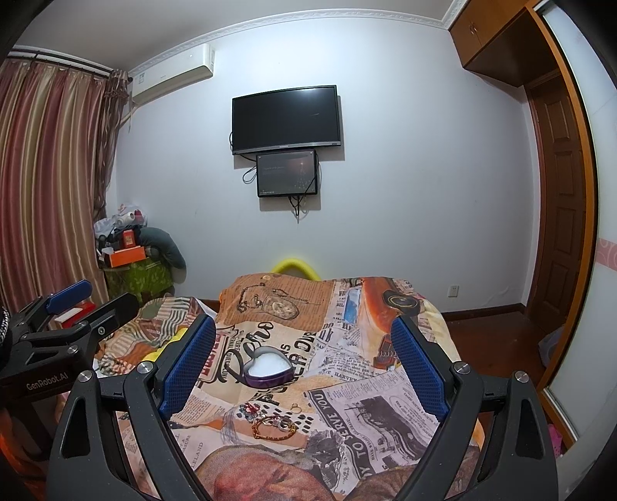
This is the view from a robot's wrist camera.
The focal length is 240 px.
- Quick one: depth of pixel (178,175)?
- around 166 cm
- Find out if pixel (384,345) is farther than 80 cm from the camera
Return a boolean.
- false
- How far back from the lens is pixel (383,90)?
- around 131 cm
